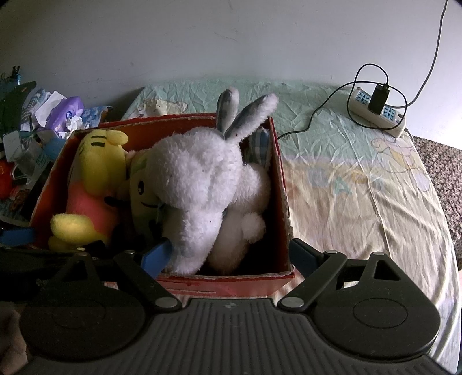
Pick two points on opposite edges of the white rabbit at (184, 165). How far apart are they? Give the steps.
True size: about 7.0 cm
Endpoints: (149, 149), (236, 189)
Size in the image = sqrt((236 - 149)^2 + (189 - 149)^2) = 96 px
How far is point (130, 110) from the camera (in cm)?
47.6
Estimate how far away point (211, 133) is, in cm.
14.7
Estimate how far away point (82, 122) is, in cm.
46.8
